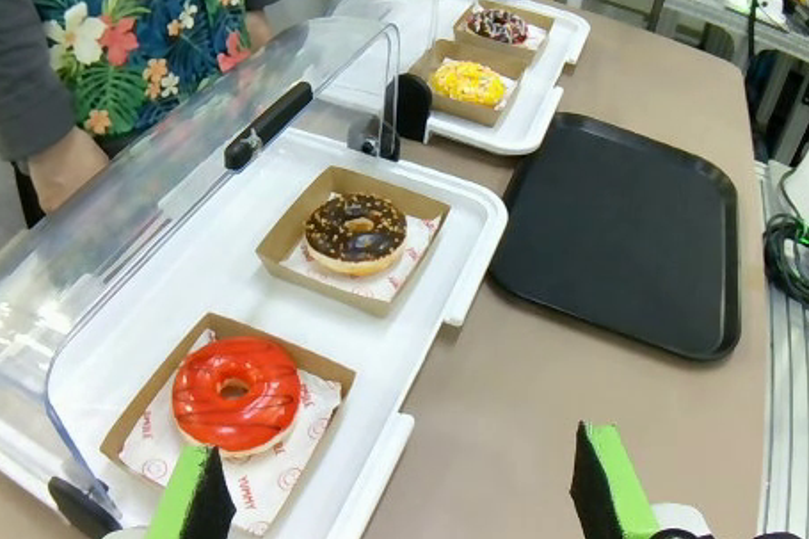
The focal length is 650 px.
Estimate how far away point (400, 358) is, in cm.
51.2
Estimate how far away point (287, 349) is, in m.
0.488
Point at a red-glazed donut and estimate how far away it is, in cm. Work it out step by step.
Position in the image: (235, 397)
Opposite edges: (173, 395), (299, 395)
Apparent size = 299 - 173 = 126 px
True size ≈ 9.1 cm
Depth = focal length · true size / apparent size = 650 · 9.1 / 126 = 46.9 cm
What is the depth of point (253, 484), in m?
0.424
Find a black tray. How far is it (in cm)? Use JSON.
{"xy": [619, 239], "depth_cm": 64.3}
